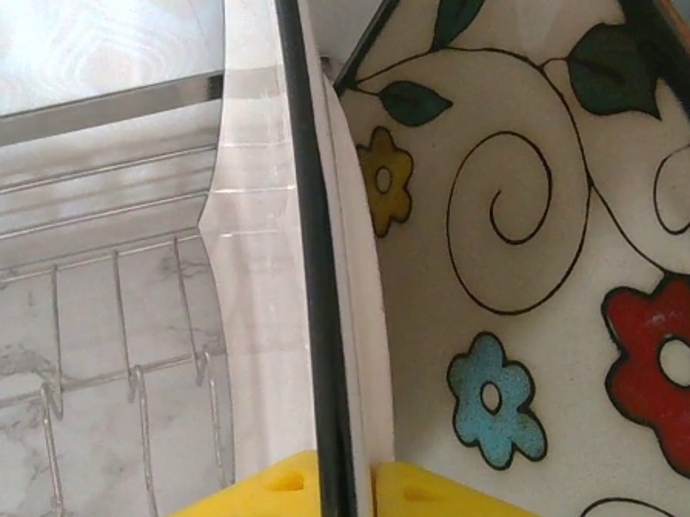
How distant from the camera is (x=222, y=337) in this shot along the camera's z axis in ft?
0.992

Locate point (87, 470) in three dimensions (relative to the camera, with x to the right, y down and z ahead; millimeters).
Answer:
(-121, 99, 284)

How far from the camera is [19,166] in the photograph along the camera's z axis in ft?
0.823

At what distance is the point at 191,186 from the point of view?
0.964ft

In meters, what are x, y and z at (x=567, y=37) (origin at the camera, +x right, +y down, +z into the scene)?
(0.047, -0.047, 0.126)

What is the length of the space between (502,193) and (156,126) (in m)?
0.157

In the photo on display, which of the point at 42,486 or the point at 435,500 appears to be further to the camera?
the point at 42,486

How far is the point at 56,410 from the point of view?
295mm

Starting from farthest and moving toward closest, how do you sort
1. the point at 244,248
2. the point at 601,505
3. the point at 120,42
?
the point at 244,248 > the point at 120,42 > the point at 601,505

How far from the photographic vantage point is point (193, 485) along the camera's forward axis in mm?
280

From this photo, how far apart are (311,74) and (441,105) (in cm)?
9.4

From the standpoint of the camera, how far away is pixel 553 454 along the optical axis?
0.140 meters

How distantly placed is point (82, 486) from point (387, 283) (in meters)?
0.185

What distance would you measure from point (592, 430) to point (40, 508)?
0.838 ft

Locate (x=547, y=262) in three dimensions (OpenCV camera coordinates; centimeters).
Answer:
(4.7, 0.1, 14.1)

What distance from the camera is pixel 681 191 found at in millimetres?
105

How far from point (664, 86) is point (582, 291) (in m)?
0.046

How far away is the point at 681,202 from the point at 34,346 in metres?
0.301

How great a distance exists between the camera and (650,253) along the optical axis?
0.114m

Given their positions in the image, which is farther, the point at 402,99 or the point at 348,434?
the point at 402,99

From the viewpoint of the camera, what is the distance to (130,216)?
0.301 meters

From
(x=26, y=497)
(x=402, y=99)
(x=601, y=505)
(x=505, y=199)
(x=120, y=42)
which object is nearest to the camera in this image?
(x=601, y=505)
